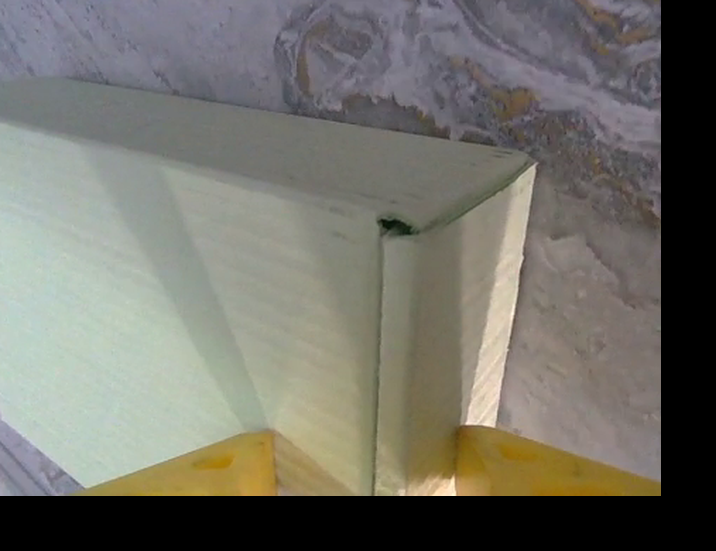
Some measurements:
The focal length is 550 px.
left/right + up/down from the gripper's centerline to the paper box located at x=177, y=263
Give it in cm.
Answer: left: 3.2 centimeters / up: 3.1 centimeters
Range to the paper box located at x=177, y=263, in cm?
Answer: 9.1 centimeters
